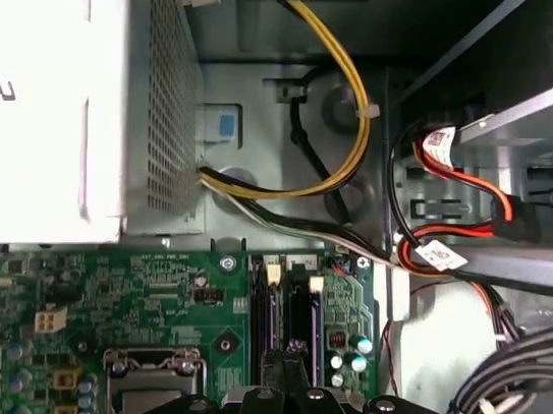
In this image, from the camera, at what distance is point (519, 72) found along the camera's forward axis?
13.3 cm

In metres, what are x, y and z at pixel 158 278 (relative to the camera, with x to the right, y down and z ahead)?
(-0.063, 0.038, 0.213)

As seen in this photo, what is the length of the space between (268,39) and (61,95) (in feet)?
0.490

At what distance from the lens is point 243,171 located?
23.1 cm

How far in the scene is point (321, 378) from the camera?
0.201 m

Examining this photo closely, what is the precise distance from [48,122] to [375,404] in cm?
10.3

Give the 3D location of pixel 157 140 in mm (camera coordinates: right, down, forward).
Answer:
(-32, -18, 106)

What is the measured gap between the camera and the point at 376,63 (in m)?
0.233

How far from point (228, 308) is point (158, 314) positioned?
0.037 m

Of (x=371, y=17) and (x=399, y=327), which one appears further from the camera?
(x=399, y=327)

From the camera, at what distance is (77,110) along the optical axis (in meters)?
0.075

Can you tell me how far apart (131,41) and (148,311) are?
0.163 m

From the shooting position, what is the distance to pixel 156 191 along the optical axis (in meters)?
0.104

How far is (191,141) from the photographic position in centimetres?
17.5

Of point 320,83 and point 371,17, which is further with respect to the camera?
point 320,83

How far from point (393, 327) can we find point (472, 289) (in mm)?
52

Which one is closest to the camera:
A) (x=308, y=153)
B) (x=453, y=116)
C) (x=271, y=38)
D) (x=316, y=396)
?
(x=316, y=396)

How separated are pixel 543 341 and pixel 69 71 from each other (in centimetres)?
18.9

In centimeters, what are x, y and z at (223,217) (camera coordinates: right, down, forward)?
(-3.0, 0.6, 22.8)

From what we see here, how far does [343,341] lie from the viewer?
0.211 meters

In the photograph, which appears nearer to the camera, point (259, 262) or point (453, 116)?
point (453, 116)

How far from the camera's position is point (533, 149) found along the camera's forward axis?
18.4 centimetres

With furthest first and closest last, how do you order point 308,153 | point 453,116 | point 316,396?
1. point 308,153
2. point 453,116
3. point 316,396
